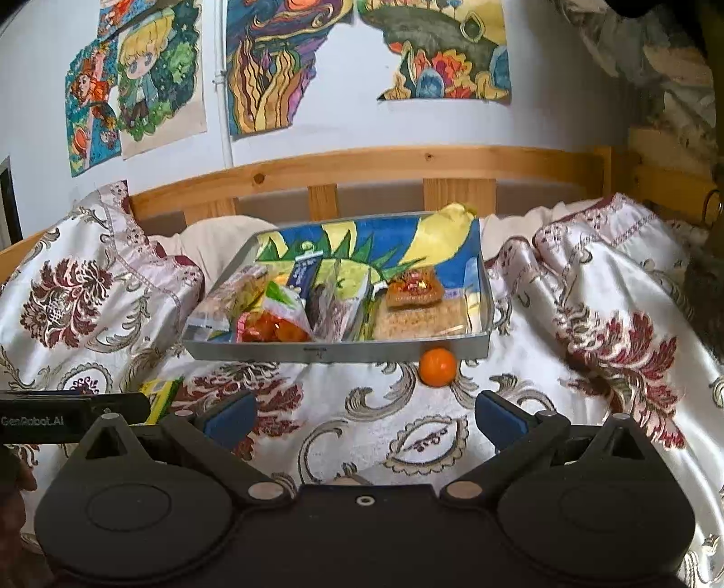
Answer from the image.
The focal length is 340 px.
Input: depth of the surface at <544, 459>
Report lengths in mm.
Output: 66 mm
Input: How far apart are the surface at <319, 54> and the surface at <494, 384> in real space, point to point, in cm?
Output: 59.4 cm
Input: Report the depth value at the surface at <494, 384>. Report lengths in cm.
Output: 27.3 cm
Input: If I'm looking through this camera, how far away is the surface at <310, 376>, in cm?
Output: 32.6 cm
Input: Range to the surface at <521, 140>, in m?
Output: 0.504 m
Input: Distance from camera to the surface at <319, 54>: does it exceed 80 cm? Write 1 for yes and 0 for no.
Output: 0
